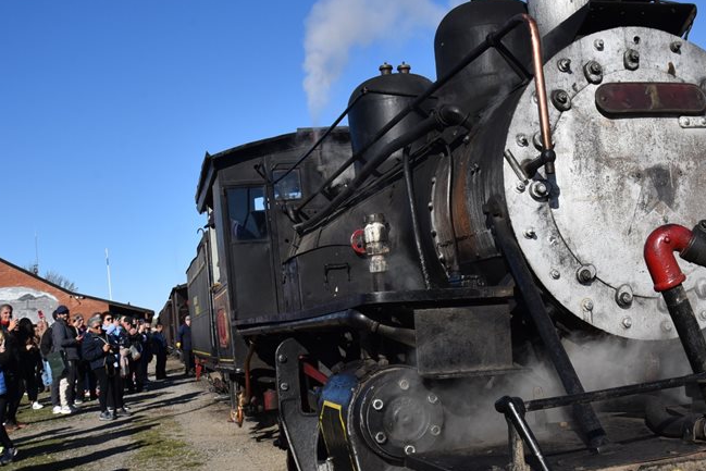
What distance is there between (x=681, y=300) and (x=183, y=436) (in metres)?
8.46

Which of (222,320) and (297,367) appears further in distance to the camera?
(222,320)

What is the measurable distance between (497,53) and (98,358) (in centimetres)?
985

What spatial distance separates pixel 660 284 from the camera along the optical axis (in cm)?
214

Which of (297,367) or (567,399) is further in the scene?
(297,367)

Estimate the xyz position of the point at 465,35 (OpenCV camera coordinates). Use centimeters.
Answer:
(60, -107, 414)

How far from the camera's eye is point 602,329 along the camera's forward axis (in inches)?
110

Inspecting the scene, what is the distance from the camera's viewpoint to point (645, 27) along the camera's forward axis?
305cm

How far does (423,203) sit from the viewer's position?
360cm

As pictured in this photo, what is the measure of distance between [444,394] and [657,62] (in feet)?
5.15

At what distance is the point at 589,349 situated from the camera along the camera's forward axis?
3.00m

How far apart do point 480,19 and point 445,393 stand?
223 centimetres

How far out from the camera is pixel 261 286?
744 centimetres

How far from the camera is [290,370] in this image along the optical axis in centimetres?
408

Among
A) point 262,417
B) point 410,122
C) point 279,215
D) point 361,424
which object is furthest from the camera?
point 262,417

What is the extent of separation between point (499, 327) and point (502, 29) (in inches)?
44.3

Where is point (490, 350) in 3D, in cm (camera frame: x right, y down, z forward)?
(48, 41, 268)

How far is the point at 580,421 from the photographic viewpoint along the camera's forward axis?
2.35 metres

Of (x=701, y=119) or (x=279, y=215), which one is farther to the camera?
(x=279, y=215)

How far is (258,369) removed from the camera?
641 centimetres

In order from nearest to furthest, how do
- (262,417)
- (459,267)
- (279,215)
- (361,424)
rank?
(361,424), (459,267), (279,215), (262,417)

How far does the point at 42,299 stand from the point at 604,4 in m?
46.1

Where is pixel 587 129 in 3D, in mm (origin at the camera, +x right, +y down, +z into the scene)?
(896, -404, 2894)
